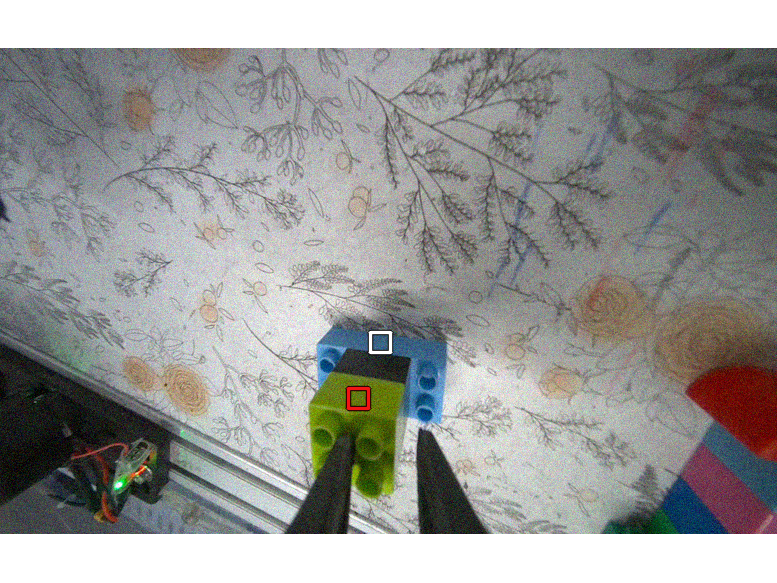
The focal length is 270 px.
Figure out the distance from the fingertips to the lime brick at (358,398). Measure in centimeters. My estimate: 1.8 centimeters.
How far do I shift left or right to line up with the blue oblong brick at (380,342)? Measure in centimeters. Maybe 0.3 centimeters left.
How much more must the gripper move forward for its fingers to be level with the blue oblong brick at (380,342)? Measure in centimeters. Estimated 4.9 centimeters.
